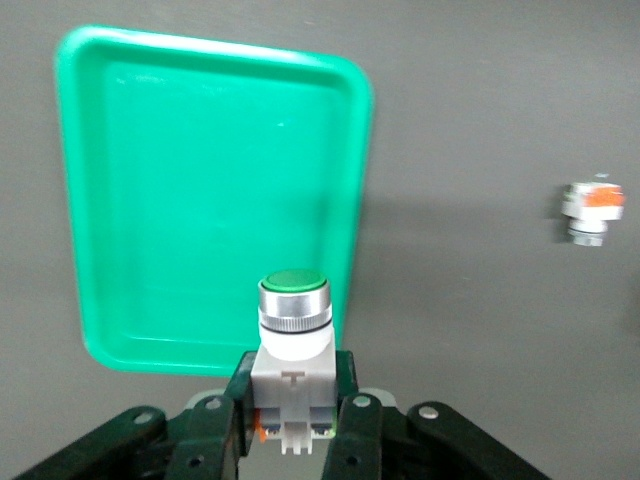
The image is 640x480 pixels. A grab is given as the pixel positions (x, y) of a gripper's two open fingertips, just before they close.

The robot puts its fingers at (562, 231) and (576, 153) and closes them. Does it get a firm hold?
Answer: No

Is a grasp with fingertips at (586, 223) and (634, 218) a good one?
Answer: No

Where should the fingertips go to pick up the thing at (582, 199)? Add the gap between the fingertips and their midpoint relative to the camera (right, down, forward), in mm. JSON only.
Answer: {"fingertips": [[583, 247], [585, 173]], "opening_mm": 83, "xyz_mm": [279, -35, 410]}

